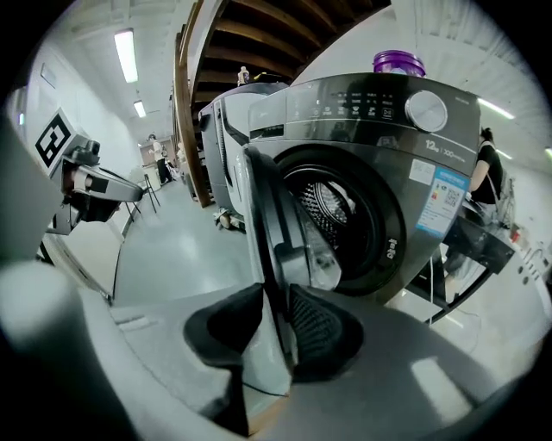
Depth estimate for point x=194, y=291, please. Answer in a sentence. It's 70.2 cm away.
How much farther into the scene does point x=201, y=221 lie than point x=236, y=146? Tell me briefly. Approximately 70.1 cm.
Who's closer to the camera, point x=256, y=103 or point x=379, y=246? Answer in a sentence. Point x=379, y=246 is closer to the camera.
How far away does point x=331, y=143 sit from the point where this was shot? Tell me briefly. Roughly 22.6 cm.
distance from point x=379, y=246 to point x=371, y=199? Tell me briefly. approx 11.5 cm
